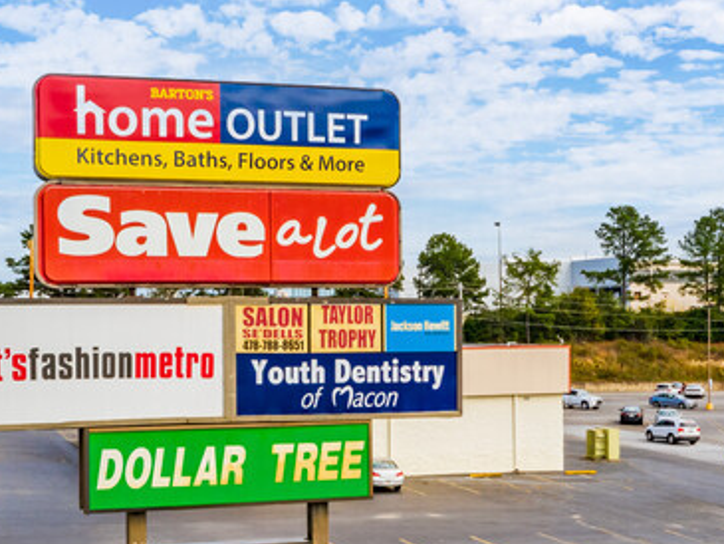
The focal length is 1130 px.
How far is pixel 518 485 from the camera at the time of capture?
49093 mm

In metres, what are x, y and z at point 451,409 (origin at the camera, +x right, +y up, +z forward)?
(1.13, -1.74, 14.13)

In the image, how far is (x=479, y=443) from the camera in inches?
2080

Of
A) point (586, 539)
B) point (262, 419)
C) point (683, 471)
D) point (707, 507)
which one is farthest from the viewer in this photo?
point (683, 471)

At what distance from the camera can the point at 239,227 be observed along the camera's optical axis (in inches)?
554

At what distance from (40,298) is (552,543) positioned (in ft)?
81.1

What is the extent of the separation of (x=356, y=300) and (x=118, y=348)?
2.89m

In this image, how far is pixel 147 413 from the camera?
13.2m

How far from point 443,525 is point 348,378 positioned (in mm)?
25163

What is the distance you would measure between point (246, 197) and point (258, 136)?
0.82 meters

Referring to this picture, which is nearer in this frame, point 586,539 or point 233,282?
point 233,282

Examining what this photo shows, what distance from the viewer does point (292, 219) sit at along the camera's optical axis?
559 inches

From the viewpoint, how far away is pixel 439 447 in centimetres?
5208

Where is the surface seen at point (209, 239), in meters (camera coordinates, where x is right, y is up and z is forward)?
(-1.83, 0.38, 13.99)

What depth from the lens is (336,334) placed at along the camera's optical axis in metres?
14.0

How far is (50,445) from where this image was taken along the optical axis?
62376mm

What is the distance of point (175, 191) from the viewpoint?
13.9 metres

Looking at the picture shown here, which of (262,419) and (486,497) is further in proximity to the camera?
(486,497)

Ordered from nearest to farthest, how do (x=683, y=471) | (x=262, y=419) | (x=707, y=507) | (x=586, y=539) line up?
(x=262, y=419) → (x=586, y=539) → (x=707, y=507) → (x=683, y=471)

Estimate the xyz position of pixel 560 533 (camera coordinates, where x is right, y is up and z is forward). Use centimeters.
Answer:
(650, -856, 3620)

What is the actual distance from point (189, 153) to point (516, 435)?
137 feet

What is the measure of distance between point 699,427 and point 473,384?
28352mm
